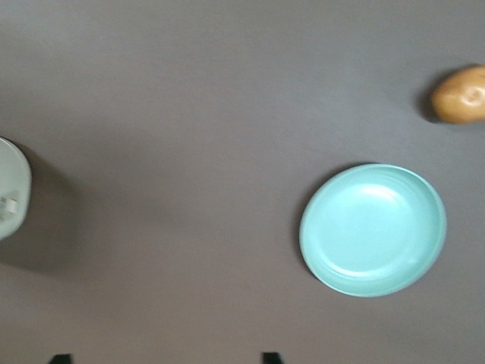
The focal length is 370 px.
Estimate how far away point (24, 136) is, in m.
0.547
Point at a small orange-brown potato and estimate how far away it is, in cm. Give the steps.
Pixel: (461, 100)
Endpoints: (461, 70), (461, 122)
Size in the image = 122 - 70 = 52 px
True size: about 6.3 cm
Distance = focal length * true size / size in the image = 370 * 6.3 / 52 = 44.8 cm
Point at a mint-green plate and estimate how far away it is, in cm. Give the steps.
Pixel: (373, 223)
Endpoints: (300, 230), (445, 230)
Size in the image = 445 - 300 = 145 px
True size: about 20.2 cm
Distance = focal length * true size / size in the image = 370 * 20.2 / 145 = 51.5 cm
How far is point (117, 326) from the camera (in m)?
0.627
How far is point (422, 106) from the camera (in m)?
0.492
